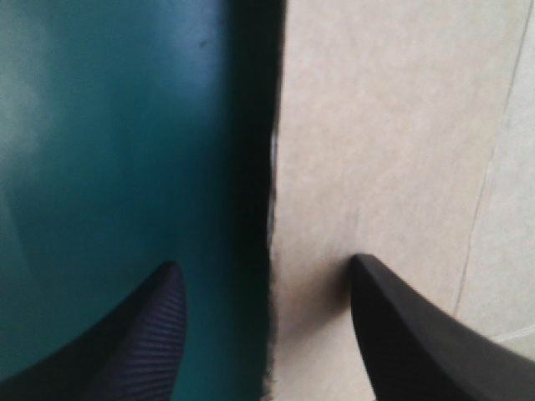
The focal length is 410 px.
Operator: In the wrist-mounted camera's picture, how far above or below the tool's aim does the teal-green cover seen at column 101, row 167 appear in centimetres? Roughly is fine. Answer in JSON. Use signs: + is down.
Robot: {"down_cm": -3}
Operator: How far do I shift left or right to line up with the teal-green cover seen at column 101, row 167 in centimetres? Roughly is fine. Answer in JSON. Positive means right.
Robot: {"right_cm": -5}
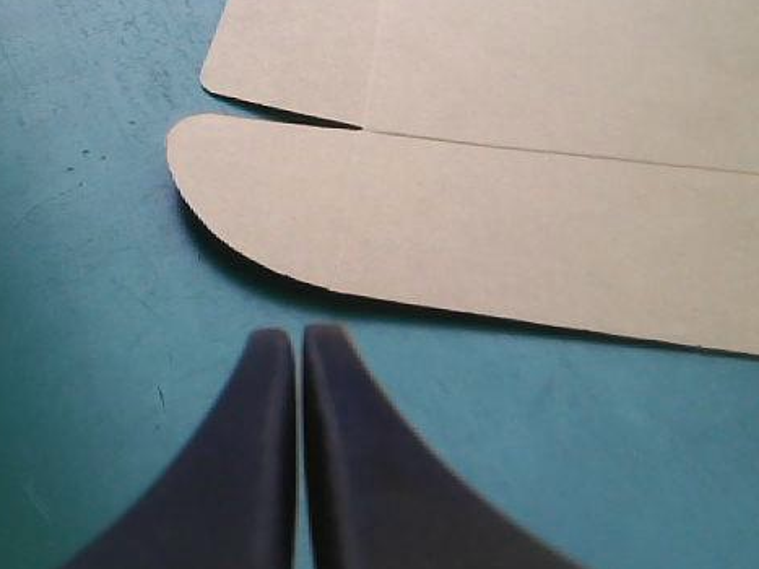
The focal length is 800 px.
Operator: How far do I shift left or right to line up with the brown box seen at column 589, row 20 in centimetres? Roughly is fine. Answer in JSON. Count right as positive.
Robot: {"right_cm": 18}
